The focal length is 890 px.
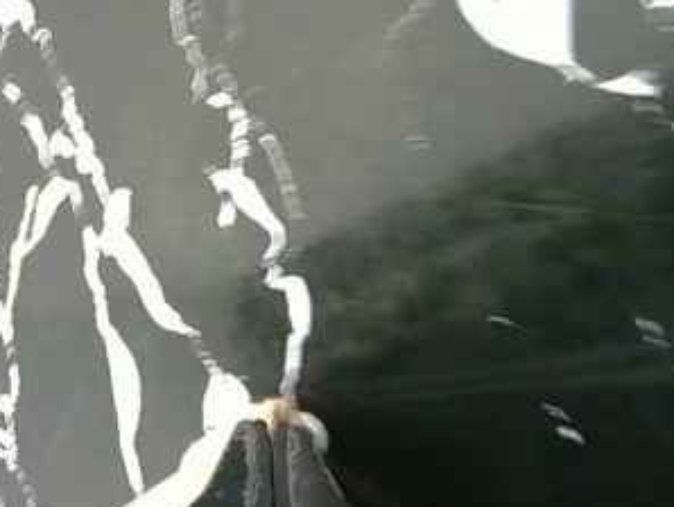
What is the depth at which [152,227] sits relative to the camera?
17.0cm

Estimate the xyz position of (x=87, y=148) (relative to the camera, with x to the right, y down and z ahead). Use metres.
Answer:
(-0.051, -0.021, 0.178)

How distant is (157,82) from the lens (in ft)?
0.55

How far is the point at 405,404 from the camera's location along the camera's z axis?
0.465ft

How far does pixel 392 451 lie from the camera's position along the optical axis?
144 mm

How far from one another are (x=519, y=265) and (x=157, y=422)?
0.268 ft

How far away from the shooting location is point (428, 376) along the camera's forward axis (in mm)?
139

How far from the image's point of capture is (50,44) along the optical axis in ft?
0.60

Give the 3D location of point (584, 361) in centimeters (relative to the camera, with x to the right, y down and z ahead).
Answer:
(3.5, 1.5, 12.6)

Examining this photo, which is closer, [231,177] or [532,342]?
[532,342]

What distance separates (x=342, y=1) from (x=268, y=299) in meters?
0.05

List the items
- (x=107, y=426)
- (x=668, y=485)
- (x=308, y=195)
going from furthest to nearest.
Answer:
1. (x=107, y=426)
2. (x=308, y=195)
3. (x=668, y=485)

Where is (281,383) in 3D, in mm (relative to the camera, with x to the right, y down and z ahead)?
(-10, 23, 155)

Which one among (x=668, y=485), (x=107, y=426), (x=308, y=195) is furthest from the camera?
(x=107, y=426)

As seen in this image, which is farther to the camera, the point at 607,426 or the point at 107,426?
the point at 107,426

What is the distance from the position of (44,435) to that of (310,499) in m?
0.11

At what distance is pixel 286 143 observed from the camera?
0.15 meters

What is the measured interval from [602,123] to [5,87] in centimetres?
12.9

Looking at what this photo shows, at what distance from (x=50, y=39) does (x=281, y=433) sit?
0.10 meters

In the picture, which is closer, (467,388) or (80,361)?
(467,388)

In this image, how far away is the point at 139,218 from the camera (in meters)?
0.17

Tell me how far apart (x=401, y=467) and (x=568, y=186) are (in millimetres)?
52

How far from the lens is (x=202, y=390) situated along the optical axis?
16.6 centimetres
